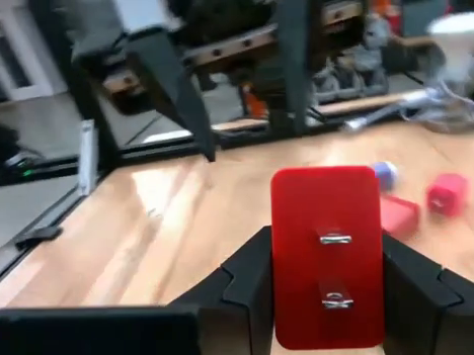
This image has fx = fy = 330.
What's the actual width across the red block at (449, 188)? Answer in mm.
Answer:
46
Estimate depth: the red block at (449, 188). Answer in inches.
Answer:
14.0
